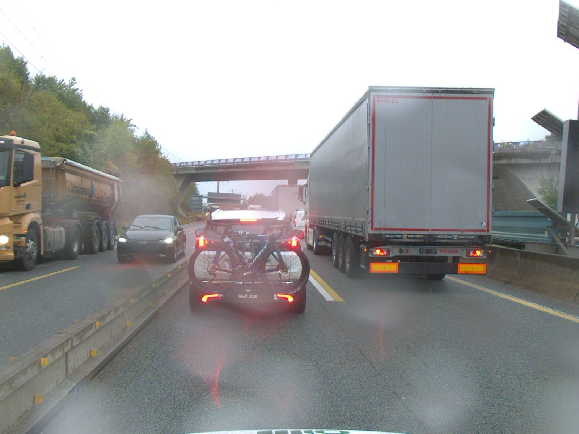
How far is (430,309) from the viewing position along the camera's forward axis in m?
9.78

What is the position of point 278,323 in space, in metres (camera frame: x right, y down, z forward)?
(-0.15, 1.36, 7.79)

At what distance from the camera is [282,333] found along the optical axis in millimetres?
7704

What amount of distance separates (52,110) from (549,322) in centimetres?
4855

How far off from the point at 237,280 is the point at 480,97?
6678mm

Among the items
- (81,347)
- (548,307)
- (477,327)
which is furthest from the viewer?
(548,307)

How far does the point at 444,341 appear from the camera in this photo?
7245mm

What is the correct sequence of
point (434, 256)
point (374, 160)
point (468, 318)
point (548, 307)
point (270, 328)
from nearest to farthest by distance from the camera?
point (270, 328)
point (468, 318)
point (548, 307)
point (374, 160)
point (434, 256)

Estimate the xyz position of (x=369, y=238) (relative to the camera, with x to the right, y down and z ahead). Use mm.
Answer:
(1593, 401, 11722)

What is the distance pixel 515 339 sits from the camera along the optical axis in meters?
7.46

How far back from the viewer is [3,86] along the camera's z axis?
3721 cm

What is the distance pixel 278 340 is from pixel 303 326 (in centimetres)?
38

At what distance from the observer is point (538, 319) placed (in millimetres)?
8998

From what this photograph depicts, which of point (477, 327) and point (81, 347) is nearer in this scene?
point (81, 347)

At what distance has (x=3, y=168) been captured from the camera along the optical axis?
652 inches

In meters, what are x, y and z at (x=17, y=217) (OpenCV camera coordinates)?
(-6.92, 0.02, 14.68)

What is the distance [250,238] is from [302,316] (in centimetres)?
136

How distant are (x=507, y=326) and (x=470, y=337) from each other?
1038 millimetres

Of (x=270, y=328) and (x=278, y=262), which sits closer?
(x=270, y=328)

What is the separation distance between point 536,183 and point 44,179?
38.6 ft

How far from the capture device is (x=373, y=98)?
38.1 feet

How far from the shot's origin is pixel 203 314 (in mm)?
7701

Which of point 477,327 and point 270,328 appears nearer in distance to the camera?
point 270,328
